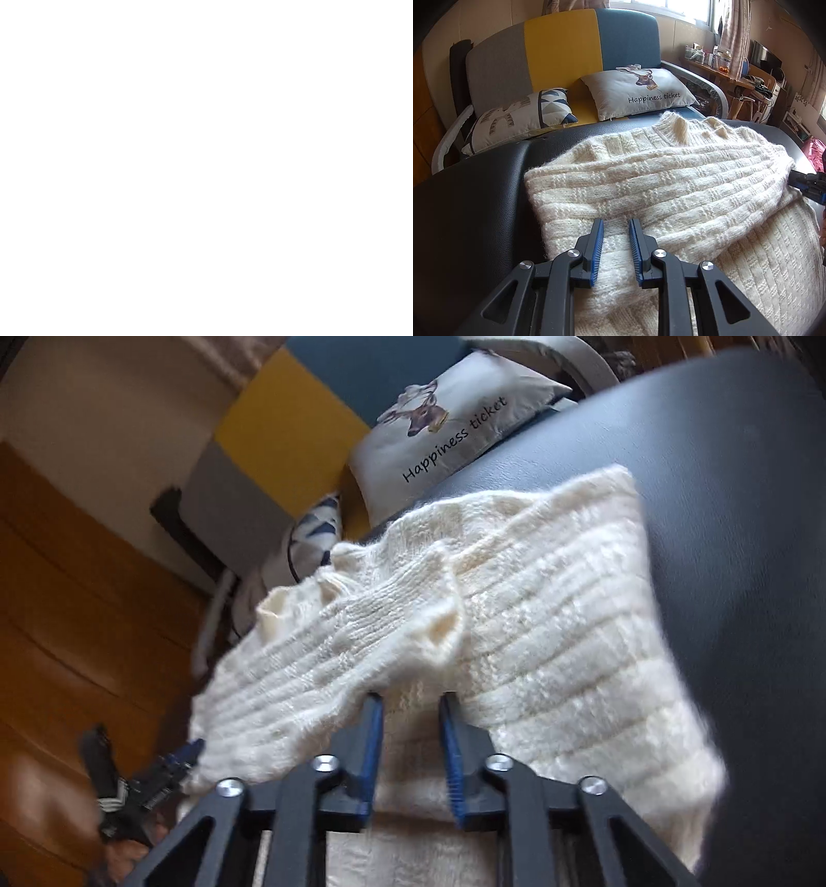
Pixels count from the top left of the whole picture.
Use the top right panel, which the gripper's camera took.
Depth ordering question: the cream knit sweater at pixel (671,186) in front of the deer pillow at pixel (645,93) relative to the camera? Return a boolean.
true
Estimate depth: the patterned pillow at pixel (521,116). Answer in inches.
18.8 in
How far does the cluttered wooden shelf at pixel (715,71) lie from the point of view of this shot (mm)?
733 mm
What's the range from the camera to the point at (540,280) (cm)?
6.1 cm
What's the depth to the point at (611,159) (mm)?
156 mm
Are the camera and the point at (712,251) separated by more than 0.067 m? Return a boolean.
true
